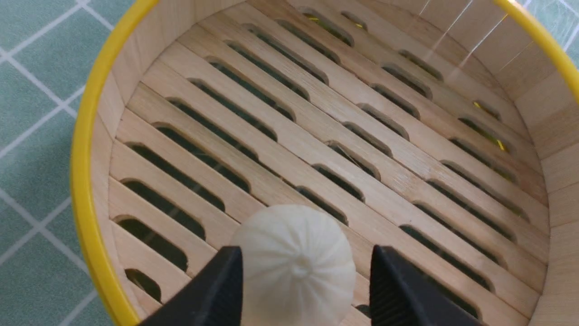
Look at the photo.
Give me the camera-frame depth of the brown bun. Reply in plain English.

I don't see a brown bun.

